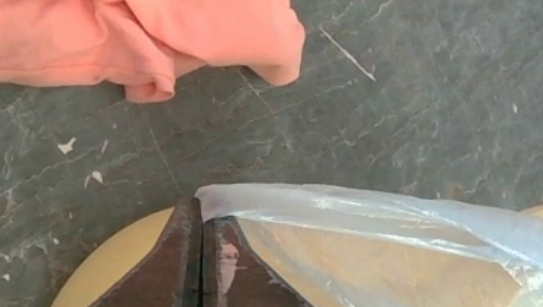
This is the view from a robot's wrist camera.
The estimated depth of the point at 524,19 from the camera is 63 cm.
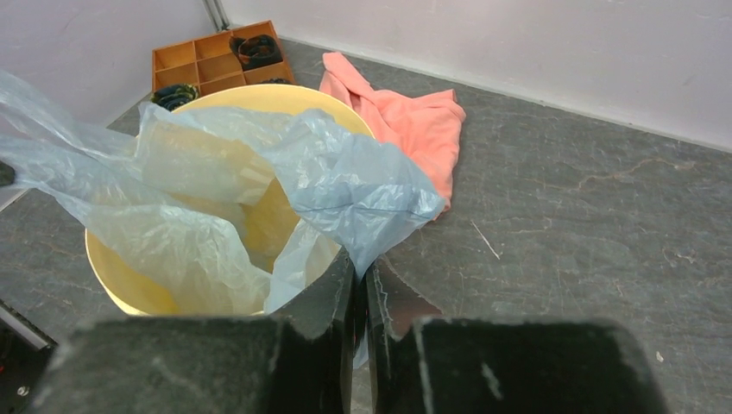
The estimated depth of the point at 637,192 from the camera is 54 cm.
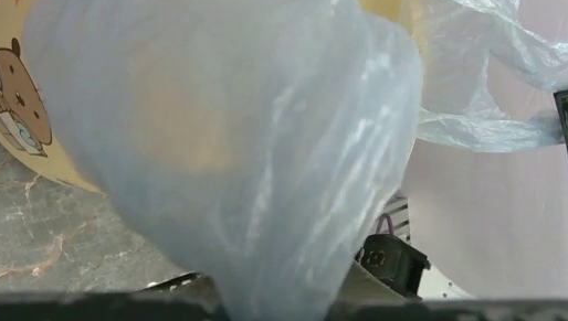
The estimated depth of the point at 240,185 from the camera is 7 cm.
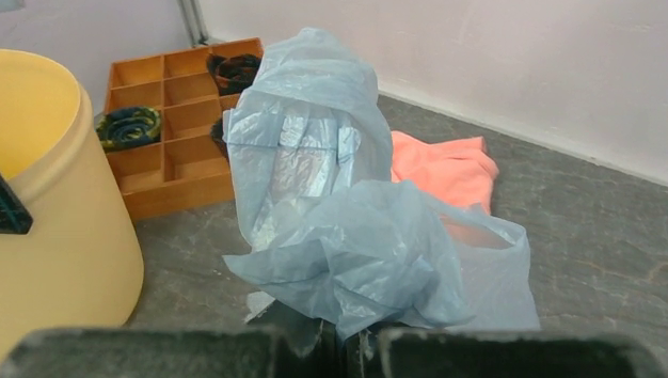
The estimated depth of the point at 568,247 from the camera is 54 cm.
